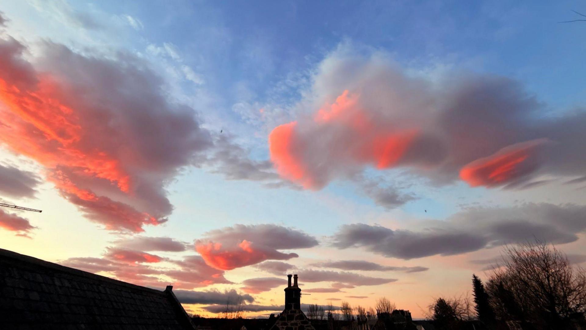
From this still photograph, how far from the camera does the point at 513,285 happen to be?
3628cm

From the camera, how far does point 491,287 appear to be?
55.4 m

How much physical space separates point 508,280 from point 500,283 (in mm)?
5417

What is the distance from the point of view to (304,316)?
57.2ft

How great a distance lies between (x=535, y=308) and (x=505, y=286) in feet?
61.3

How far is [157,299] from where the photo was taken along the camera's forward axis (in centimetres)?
1734

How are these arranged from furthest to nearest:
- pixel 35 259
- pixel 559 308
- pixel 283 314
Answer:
pixel 559 308
pixel 283 314
pixel 35 259

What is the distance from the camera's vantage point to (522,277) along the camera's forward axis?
3359 centimetres

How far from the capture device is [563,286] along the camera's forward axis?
30125 mm

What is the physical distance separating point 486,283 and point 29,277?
80656 millimetres

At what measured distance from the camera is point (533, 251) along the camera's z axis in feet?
111

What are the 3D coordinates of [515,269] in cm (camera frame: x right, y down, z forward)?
(2564, 1198, 3472)

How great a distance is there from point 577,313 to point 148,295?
127ft

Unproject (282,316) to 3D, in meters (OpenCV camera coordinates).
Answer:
(-0.64, 8.94, 17.89)

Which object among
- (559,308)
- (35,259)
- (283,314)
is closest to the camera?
(35,259)

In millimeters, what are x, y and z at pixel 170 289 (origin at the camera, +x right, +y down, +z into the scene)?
(-7907, 8026, 19484)

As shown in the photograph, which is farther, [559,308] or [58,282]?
[559,308]

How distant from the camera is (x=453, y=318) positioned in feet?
258

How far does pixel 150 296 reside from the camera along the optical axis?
16.8 meters

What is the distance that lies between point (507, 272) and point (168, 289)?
148 ft

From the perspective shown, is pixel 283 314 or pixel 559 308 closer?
pixel 283 314

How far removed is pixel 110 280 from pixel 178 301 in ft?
18.6
